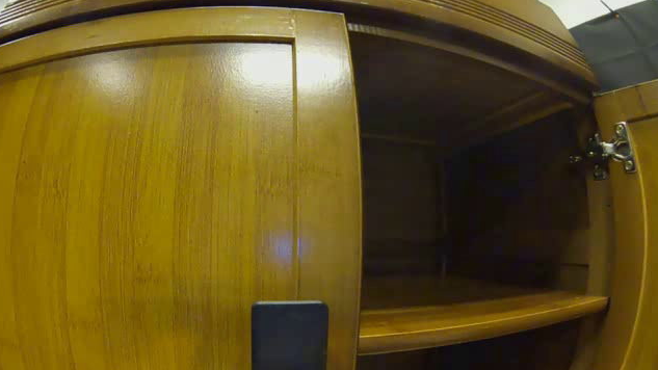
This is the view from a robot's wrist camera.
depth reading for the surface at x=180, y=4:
18.5 cm.
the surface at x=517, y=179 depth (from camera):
39.8 cm.
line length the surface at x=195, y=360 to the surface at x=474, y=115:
39.8 cm.
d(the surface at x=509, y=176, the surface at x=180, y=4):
42.8 cm.
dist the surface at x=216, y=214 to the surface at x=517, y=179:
39.3 cm.
